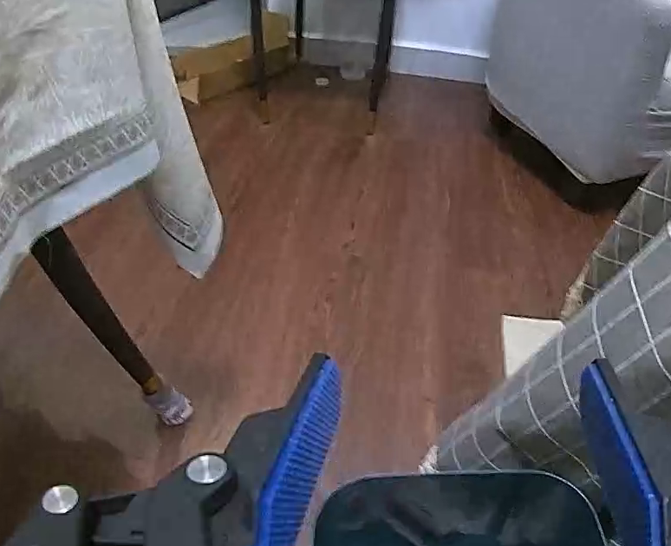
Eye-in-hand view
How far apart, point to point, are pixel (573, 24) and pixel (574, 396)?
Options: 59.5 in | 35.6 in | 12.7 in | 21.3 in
35.6 in
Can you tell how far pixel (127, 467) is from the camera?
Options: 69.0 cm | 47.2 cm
69.0 cm
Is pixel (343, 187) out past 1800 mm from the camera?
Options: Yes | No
No
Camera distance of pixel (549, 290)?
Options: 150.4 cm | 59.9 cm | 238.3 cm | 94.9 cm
94.9 cm
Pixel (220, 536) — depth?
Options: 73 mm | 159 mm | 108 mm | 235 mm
73 mm
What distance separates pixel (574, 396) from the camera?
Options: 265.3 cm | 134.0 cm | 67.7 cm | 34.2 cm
34.2 cm
